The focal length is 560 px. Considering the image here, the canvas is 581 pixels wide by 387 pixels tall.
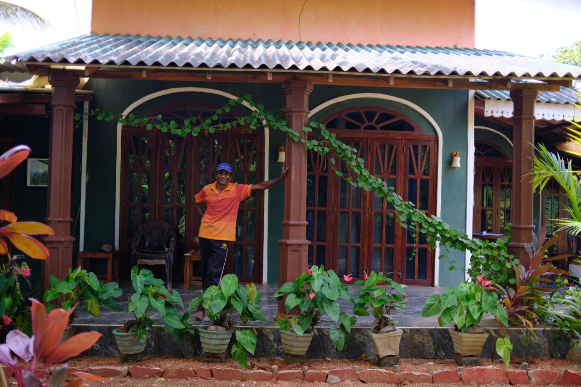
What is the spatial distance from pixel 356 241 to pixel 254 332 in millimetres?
3012

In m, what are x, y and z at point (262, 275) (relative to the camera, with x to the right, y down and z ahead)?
(-0.41, 1.20, 8.20)

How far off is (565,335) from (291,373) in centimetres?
292

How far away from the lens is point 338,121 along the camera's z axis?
8273 mm

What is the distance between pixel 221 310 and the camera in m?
5.43

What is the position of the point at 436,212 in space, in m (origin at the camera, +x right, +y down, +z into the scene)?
(2.14, 0.27, 8.25)

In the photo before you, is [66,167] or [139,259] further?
[139,259]

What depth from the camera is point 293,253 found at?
6.07 metres

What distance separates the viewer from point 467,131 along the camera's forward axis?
27.3ft

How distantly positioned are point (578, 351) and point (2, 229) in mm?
5730

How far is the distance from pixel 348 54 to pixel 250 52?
1.24 metres

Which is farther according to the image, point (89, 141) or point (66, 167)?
point (89, 141)

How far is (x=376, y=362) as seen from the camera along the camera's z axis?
561 cm

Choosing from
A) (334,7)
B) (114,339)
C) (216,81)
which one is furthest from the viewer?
(334,7)

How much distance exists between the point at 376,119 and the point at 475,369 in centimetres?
402

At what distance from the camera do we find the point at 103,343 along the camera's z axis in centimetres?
567

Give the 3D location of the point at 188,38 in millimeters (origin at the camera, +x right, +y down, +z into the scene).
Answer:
(-1475, -2231, 8117)

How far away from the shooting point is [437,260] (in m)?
8.23

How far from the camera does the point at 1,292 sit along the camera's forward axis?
520 cm

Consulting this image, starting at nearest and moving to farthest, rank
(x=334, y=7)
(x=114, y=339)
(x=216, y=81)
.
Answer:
(x=114, y=339) → (x=216, y=81) → (x=334, y=7)

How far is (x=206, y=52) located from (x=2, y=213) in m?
4.88

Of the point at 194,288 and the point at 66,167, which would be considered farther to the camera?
the point at 194,288

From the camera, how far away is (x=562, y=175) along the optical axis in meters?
6.04
